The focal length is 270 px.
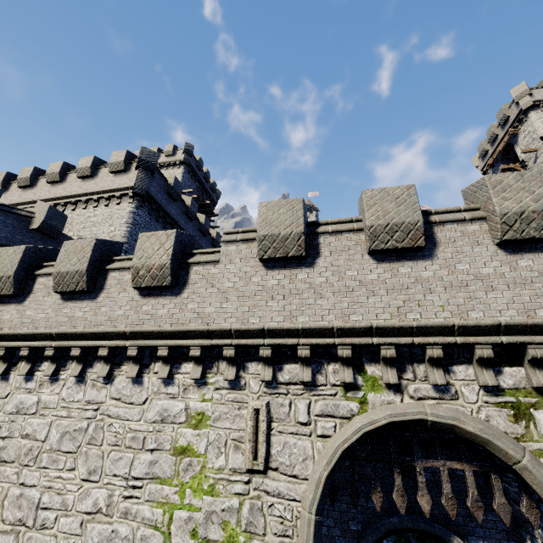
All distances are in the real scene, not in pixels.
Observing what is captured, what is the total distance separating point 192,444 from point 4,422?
630 cm

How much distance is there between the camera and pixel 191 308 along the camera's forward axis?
791 centimetres

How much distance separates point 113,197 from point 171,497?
66.1 feet

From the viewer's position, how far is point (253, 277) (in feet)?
25.7

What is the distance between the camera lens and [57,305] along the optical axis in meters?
9.05

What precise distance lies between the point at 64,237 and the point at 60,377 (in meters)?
14.1

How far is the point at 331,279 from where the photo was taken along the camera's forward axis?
7.30 metres

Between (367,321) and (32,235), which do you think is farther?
(32,235)

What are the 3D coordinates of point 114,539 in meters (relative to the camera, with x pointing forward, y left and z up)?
(6.48, 3.76, -6.39)

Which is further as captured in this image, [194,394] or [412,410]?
[194,394]

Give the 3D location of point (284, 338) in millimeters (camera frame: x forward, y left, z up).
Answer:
(7078, -343, -1758)

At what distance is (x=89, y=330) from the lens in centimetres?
830

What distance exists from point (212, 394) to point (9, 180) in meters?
29.1

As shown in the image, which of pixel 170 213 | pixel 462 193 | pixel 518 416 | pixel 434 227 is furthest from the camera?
pixel 170 213

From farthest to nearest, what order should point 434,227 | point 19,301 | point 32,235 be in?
1. point 32,235
2. point 19,301
3. point 434,227

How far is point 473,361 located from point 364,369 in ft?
7.88

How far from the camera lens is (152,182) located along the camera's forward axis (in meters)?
21.1

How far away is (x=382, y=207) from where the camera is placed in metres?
7.23

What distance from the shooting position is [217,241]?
31.5 metres

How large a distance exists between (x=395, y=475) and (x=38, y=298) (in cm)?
1193

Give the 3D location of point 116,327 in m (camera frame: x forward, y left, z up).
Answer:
(8.20, 4.67, -1.70)

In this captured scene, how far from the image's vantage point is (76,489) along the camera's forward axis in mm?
7098
